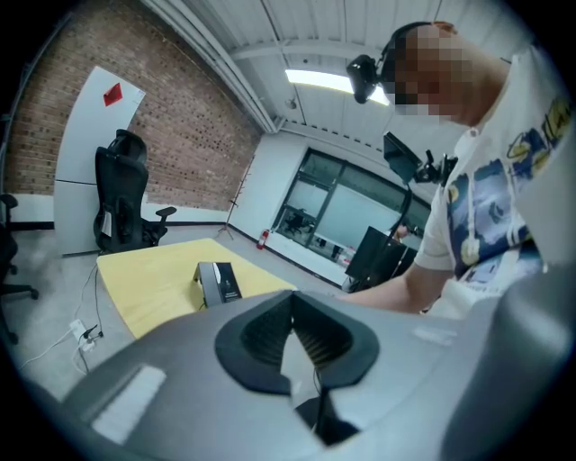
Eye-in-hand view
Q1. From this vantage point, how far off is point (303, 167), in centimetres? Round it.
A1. around 294 cm

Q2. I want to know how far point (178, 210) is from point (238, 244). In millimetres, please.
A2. around 1183 mm

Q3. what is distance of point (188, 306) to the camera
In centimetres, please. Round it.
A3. around 29 cm

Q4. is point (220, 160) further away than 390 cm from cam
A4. no

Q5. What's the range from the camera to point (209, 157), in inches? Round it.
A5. around 76 in

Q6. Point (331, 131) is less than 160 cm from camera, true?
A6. no

